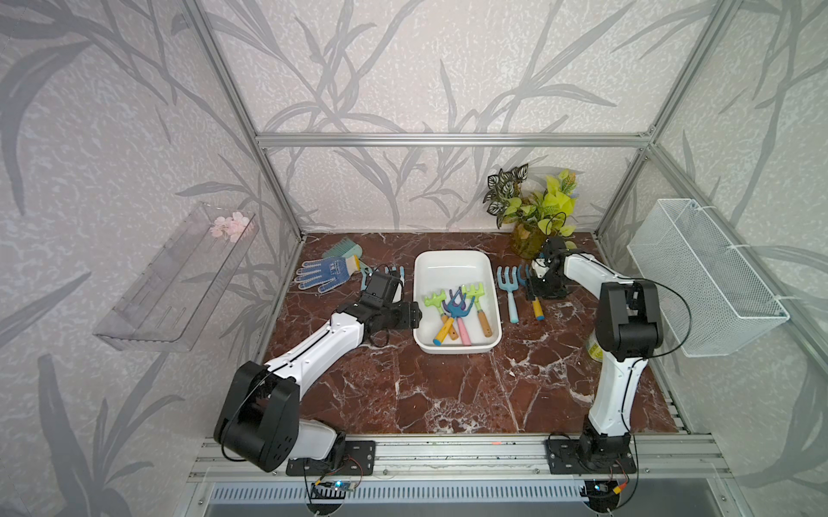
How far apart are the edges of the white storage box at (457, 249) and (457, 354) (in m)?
0.347
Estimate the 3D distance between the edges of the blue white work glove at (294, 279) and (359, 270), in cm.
22.5
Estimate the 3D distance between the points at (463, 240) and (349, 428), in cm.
71.9
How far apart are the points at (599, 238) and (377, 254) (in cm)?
87.2
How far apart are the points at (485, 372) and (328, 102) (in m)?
0.876
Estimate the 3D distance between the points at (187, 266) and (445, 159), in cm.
75.9
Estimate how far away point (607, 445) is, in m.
0.651
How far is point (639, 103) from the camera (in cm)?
90.1
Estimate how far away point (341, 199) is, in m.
1.157
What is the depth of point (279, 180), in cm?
106.8
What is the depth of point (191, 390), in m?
0.744
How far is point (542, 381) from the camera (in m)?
0.870
